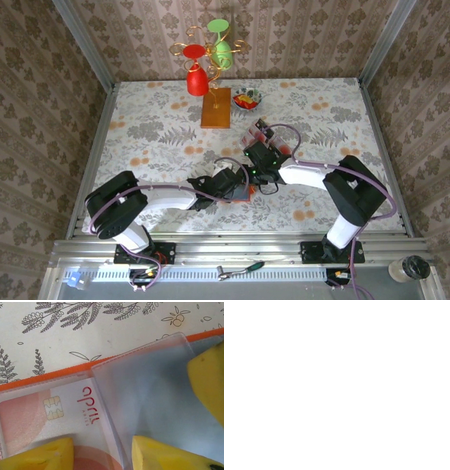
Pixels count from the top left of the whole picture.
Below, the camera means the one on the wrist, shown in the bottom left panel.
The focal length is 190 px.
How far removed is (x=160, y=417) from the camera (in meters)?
0.107

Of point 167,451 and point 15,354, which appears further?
point 15,354

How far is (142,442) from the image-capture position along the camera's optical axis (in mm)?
84

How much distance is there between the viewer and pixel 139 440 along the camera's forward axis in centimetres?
8.6

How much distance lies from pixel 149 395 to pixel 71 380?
4.5 cm

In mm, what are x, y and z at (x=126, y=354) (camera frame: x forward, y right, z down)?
(112, 8, -19)

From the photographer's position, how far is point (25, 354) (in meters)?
0.104

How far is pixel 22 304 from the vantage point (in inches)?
4.21

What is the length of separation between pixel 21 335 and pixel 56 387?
0.037 m

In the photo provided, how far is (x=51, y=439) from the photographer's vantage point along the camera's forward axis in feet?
0.331

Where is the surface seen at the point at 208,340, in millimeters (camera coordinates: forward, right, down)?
(119, 59, -28)

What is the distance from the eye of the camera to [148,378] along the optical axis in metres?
0.109

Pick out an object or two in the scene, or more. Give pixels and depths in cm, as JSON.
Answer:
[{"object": "table", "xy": [88, 318], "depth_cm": 11.1}]

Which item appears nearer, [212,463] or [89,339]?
[212,463]

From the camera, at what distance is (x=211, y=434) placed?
4.34 inches

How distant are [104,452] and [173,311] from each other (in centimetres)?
9.4
